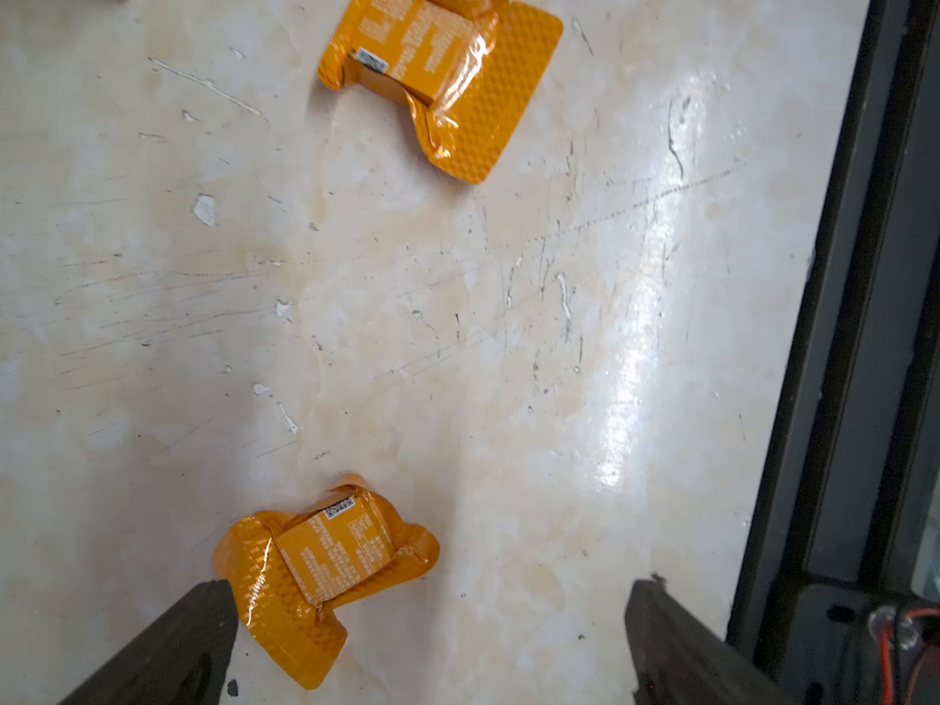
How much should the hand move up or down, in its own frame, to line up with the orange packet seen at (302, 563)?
Down 5.9 cm.

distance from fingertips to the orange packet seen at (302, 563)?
Approximately 9.6 cm.

